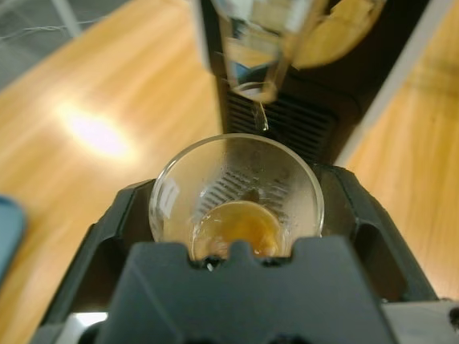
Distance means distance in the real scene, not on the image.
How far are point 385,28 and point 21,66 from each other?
2.208 meters

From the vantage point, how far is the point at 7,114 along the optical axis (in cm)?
30.0

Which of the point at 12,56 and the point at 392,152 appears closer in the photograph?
the point at 392,152

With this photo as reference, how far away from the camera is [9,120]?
0.966ft

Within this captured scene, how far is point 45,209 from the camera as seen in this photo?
22.8 cm

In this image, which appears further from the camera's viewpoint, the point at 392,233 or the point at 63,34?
the point at 63,34

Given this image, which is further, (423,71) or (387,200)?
(423,71)

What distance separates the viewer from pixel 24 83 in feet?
1.088

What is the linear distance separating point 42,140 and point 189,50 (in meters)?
0.223

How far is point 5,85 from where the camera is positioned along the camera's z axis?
5.032 feet

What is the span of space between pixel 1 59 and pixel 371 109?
7.929ft

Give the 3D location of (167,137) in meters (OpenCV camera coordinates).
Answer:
(-0.069, -0.038, 0.273)

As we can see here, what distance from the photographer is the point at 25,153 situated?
26.6 cm

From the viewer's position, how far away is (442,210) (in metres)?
0.216

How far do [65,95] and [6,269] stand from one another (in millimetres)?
216

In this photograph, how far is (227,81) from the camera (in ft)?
0.459

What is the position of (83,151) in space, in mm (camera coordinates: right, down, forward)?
(-160, -22, 265)

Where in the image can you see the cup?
(237, 198)
